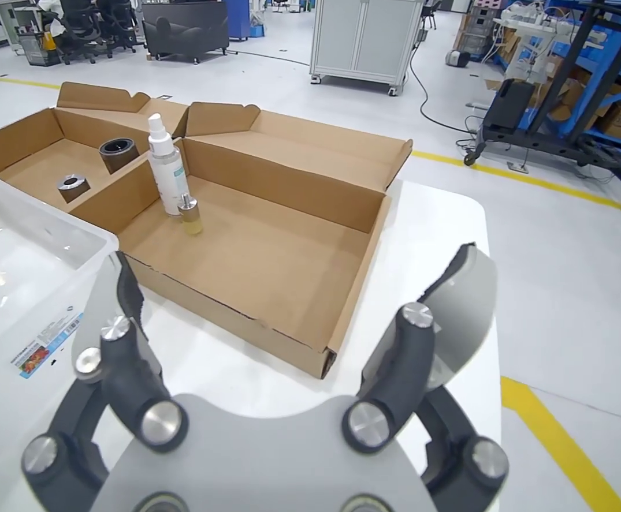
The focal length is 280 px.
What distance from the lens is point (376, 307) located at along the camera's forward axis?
0.327m

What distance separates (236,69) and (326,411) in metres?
3.834

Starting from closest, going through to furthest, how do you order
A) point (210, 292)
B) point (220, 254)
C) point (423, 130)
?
point (210, 292) → point (220, 254) → point (423, 130)

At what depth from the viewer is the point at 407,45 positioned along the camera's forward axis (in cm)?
238.2

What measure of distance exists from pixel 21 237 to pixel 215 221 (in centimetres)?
27.1

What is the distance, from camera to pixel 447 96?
9.137 ft

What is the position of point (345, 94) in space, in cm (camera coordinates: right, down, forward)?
(33.8, -157.0, 262.6)

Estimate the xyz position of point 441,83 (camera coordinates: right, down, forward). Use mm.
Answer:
(1469, -1932, 3068)

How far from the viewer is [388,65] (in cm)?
261.8

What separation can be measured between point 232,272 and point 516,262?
1359mm

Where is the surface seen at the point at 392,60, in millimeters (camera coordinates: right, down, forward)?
(794, -1882, 2578)

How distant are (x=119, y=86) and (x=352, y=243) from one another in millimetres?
3316

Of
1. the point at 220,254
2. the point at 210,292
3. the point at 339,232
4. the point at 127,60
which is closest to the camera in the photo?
the point at 210,292

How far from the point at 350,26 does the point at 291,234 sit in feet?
9.882

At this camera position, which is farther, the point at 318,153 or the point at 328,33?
the point at 328,33

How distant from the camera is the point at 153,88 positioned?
2421 millimetres

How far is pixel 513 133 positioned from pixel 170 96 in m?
2.764

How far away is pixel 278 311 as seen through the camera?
306 mm

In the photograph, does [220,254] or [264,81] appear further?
[264,81]

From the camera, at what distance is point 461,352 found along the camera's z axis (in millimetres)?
88

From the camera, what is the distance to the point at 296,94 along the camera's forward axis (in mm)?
2556

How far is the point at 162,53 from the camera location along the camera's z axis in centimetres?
306.8

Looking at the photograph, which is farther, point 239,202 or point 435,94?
point 435,94
